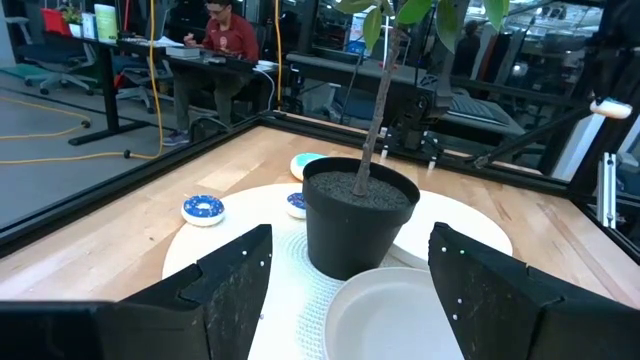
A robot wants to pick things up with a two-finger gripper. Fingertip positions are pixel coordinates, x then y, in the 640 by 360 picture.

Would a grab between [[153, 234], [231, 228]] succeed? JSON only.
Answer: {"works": false, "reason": "slips"}

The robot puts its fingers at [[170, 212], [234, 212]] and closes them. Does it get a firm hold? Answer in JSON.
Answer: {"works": true}

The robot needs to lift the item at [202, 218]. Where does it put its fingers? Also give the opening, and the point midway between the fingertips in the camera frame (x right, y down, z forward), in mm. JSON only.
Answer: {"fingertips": [[172, 217], [232, 216]], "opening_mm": 70, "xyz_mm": [-146, 41, 396]}

